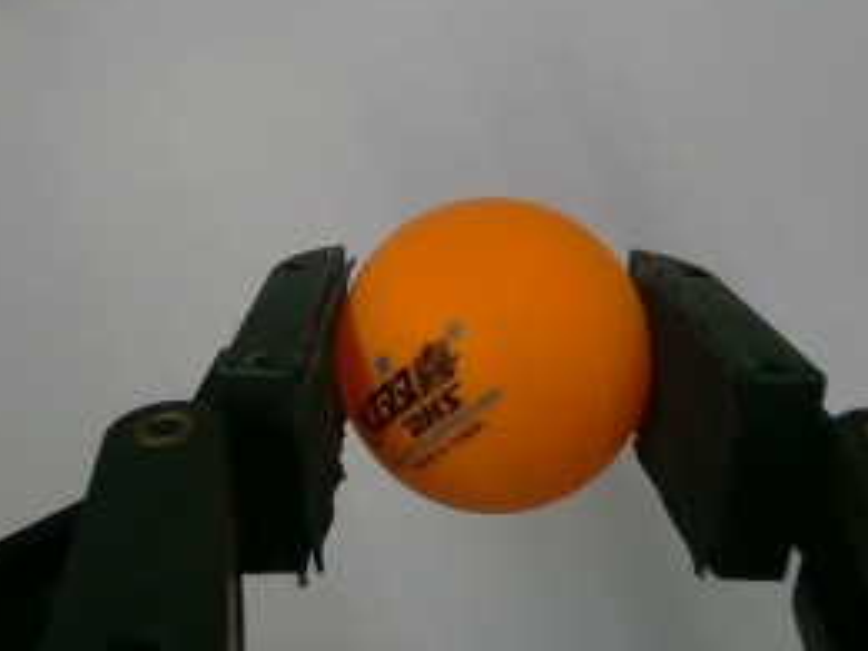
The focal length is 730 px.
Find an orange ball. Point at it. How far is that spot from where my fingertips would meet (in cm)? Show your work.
Where the fingertips would meet: at (470, 292), depth ≈ 11.2 cm
Orange ball: at (495, 328), depth ≈ 7.1 cm
Ahead = object depth − fingertip depth = 7.1 − 11.2 = -4.1 cm
Right of the fingertips ≈ -0.1 cm
Down from the fingertips ≈ 0.1 cm
Total distance = √(ahead² + right² + down²) = √((-4.1)² + (-0.1)² + 0.1²) = 4.1 cm
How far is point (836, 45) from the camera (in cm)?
29.2
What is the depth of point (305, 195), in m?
0.26
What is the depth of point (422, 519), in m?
0.23
